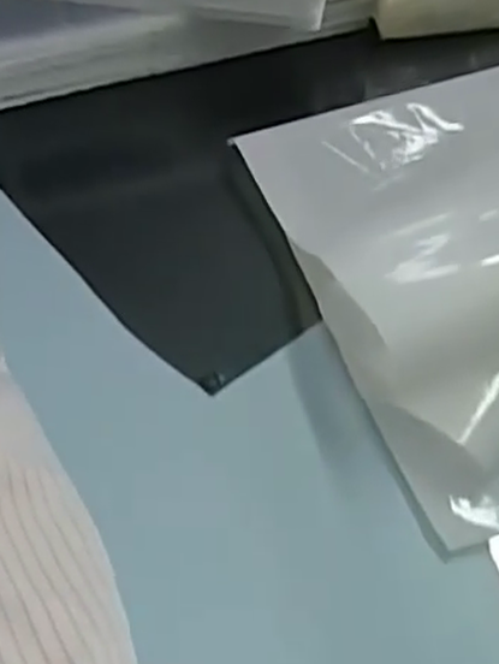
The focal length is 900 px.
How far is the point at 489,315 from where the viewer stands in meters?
0.415

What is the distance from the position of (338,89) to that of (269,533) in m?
0.303

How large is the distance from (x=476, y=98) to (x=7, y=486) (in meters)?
0.377

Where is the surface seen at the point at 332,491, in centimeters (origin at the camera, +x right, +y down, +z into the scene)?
(4.3, 8.3, 48.5)

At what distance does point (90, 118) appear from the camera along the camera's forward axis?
23.50 inches

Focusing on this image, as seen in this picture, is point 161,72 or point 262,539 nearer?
point 262,539

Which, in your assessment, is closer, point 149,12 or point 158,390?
point 158,390

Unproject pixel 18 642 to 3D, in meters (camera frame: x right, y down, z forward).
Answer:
(-0.064, 0.086, 0.256)

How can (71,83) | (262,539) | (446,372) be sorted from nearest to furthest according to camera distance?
1. (446,372)
2. (262,539)
3. (71,83)

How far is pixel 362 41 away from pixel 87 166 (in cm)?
21.2

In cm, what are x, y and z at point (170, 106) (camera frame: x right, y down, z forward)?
(-5.5, -15.5, 60.5)

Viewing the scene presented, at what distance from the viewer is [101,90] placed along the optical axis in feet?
1.889

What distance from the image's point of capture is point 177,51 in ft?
1.860

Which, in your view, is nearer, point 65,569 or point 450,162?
point 65,569

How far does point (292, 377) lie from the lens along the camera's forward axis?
45.7 cm

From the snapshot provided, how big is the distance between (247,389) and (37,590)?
0.198m

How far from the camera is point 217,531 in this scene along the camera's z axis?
51.0cm

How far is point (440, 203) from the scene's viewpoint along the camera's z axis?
19.08 inches

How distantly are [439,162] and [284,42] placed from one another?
0.145 meters

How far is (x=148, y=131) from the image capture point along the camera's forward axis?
0.618 meters

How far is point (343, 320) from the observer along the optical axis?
0.440 metres

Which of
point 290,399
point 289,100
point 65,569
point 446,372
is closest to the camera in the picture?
point 65,569

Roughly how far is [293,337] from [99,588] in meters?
0.207
